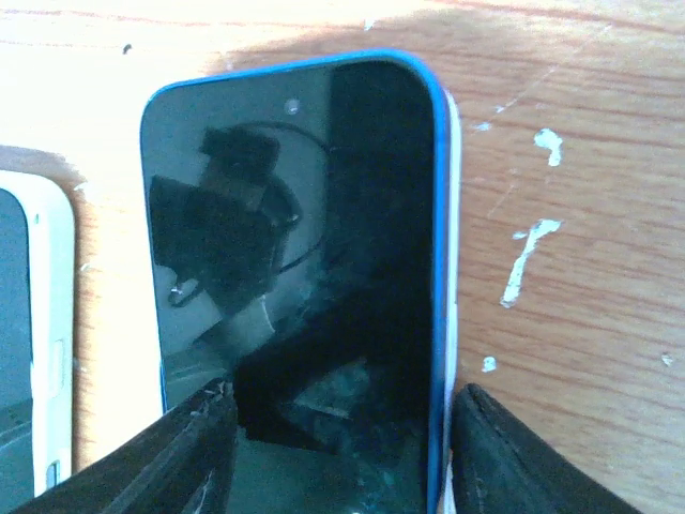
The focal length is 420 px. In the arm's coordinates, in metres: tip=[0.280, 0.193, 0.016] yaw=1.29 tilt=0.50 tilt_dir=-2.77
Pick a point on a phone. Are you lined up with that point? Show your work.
Phone: at (301, 181)
Spot straight below the gripper: (348, 397)
Gap right in the picture ≈ -0.008 m
Gap up in the picture ≈ 0.049 m
Picture right, in the arm's axes = (cos(yaw), sin(yaw)) = (cos(1.29), sin(1.29)) = (0.277, 0.961)
Picture up, in the arm's axes = (-sin(yaw), cos(yaw)) = (-0.961, 0.277)
Move = gap right × picture right + gap up × picture up = -0.008 × (0.277, 0.961) + 0.049 × (-0.961, 0.277) = (-0.049, 0.006) m
Goal = tip + move = (0.280, 0.193) + (-0.049, 0.006) = (0.231, 0.199) m
Distance to move = √((-0.049)² + 0.006²) = 0.049 m
Lined up (within 0.02 m)? 0.049 ≥ 0.02, so no
